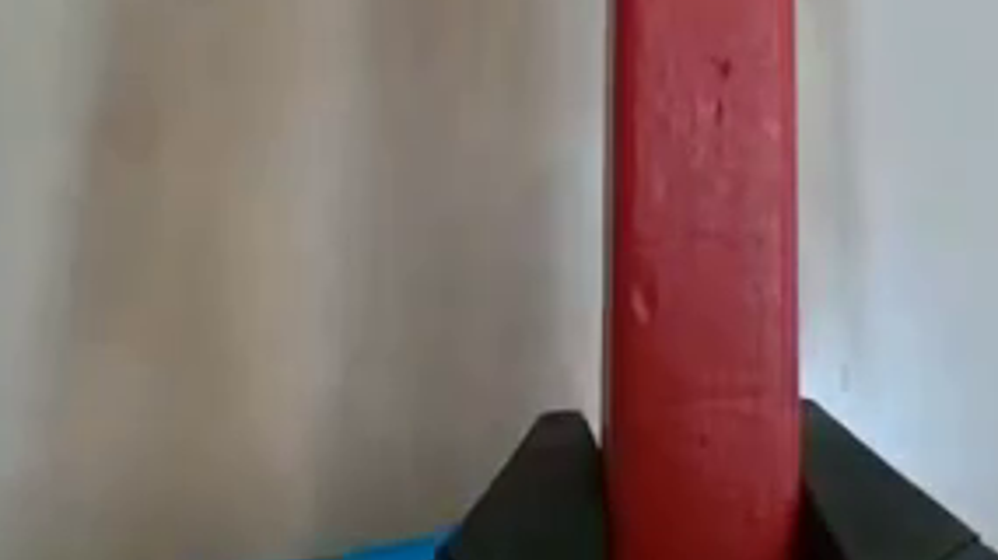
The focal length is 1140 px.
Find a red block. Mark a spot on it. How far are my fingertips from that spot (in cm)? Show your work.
Where the fingertips would meet: at (643, 463), depth ~ 10.9 cm
Red block: at (702, 197), depth ~ 8.7 cm
Ahead = object depth - fingertip depth = 8.7 - 10.9 = -2.2 cm
Right of the fingertips ~ 0.2 cm
Down from the fingertips ~ -2.4 cm
Distance = sqrt(ahead**2 + right**2 + down**2) = sqrt((-2.2)**2 + 0.2**2 + (-2.4)**2) = 3.3 cm
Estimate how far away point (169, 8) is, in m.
0.194
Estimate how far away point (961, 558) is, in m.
0.074
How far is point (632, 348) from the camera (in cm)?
8.5
